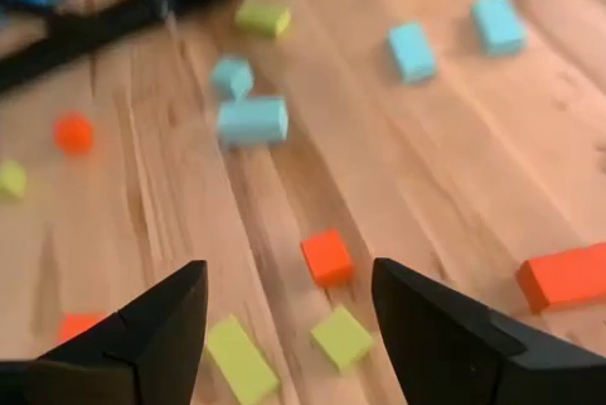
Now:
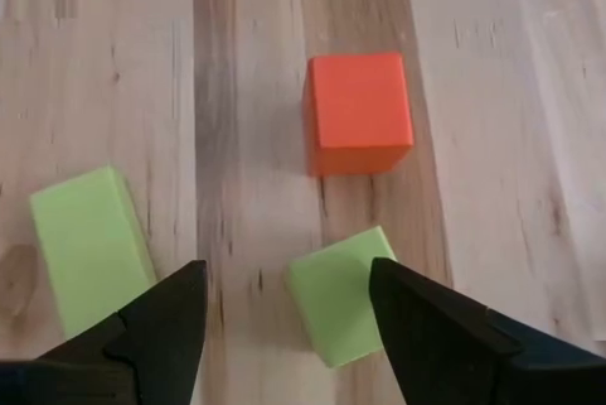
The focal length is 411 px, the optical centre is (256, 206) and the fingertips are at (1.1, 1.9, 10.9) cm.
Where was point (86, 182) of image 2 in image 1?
[225, 325]
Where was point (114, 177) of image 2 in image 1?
[236, 320]
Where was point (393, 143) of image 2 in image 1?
[343, 266]
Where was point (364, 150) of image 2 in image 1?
[333, 272]
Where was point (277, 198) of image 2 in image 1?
[307, 305]
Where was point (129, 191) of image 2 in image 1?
[242, 325]
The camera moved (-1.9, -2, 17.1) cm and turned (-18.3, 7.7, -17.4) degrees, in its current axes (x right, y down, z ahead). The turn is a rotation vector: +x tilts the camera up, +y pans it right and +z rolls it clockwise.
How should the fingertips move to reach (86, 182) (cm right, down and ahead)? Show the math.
Same point in image 1: (225, 325)
Lens distortion: small
Without the rotation = (225, 325) rotated by (18.3, -7.7, 17.4) degrees = (157, 171)
Disparity in x = 157 - 86 = 71 px
Pixels from centre = 157 - 256 = -99 px
Depth = (focal length × move right - pixels from centre × move ahead) / disparity = (411 × (-1.9) - (-99) × 17.1) / 71 = (-780.9 - (-1692.9)) / 71 = 912 / 71 = 12.8 cm
Right of the camera = (x - centre x) × depth / focal length = (86 - 256) × 12.8 / 411 = -5.3 cm
Down from the camera = (y - centre y) × depth / focal length = (182 - 206) × 12.8 / 411 = -0.7 cm
Offset = (right, down, depth) - fingertips = (-5.3, -0.7, 12.8) - (1.1, 1.9, 10.9) = (-6.4, -2.6, 1.9) cm
Is that point where the fingertips would close? no
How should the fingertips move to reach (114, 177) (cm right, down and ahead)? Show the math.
Same point in image 1: (236, 320)
Lens distortion: small
Without the rotation = (236, 320) rotated by (18.3, -7.7, 17.4) degrees = (169, 169)
Disparity in x = 169 - 114 = 55 px
Pixels from centre = 169 - 256 = -87 px
Depth = (focal length × move right - pixels from centre × move ahead) / disparity = (411 × (-1.9) - (-87) × 17.1) / 55 = (-780.9 - (-1487.7)) / 55 = 706.8 / 55 = 12.9 cm
Right of the camera = (x - centre x) × depth / focal length = (114 - 256) × 12.9 / 411 = -4.5 cm
Down from the camera = (y - centre y) × depth / focal length = (177 - 206) × 12.9 / 411 = -0.9 cm
Offset = (right, down, depth) - fingertips = (-4.5, -0.9, 12.9) - (1.1, 1.9, 10.9) = (-5.6, -2.8, 2.0) cm
Is that point where the fingertips would close? no
